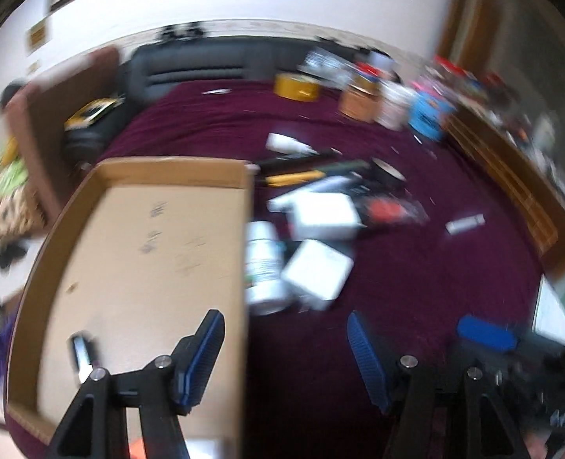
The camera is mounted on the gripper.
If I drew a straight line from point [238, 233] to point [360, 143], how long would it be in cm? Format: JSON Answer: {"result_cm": 30.8}
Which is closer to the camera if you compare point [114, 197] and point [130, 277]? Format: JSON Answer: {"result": "point [130, 277]"}
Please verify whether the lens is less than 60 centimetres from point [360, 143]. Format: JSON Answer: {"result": true}
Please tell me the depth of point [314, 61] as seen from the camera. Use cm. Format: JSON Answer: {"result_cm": 117.4}
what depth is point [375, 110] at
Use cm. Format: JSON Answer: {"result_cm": 46.8}
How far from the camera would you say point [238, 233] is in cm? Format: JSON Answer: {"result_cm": 23.8}
